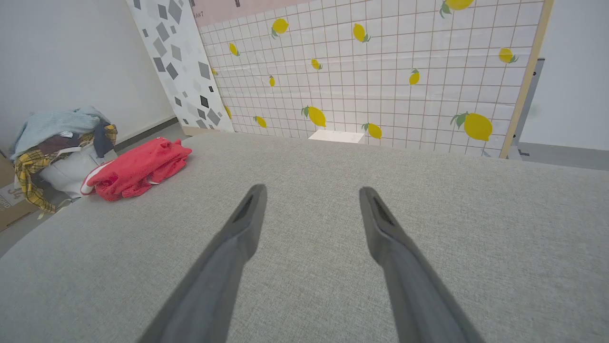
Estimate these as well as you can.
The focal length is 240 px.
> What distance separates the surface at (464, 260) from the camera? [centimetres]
Looks like 20.5 centimetres.
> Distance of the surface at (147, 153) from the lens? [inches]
Looks like 16.2 inches.
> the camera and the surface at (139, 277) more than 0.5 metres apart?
No.
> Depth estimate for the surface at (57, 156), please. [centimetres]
111.7 centimetres or so.
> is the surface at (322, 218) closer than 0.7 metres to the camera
Yes.
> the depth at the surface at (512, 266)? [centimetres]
Close to 19.2 centimetres.
